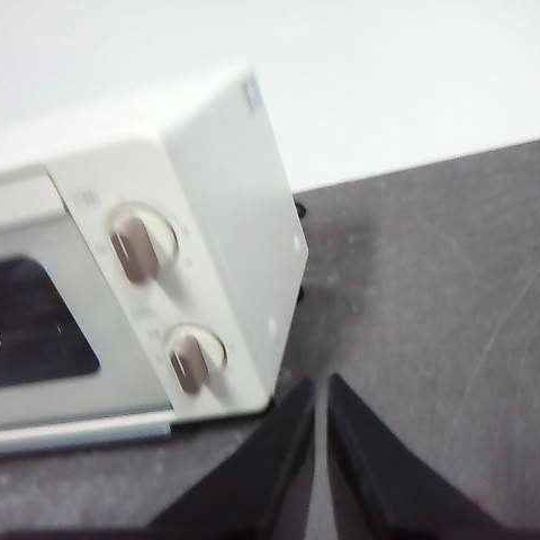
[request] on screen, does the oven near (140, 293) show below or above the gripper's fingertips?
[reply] above
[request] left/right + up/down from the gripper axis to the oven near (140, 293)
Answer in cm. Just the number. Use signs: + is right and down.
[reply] [-9.9, 4.2]
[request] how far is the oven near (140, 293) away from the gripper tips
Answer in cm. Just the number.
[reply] 18.7
